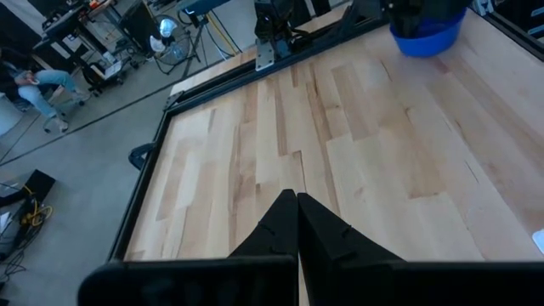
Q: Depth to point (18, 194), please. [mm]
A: approx. 2713 millimetres
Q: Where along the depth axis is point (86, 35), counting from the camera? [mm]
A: approx. 3695 millimetres
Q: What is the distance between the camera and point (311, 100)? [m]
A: approx. 0.544 metres
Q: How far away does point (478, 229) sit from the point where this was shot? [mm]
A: approx. 289 millimetres
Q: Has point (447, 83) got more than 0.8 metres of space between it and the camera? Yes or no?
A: no
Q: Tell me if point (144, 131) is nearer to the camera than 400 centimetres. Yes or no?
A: yes
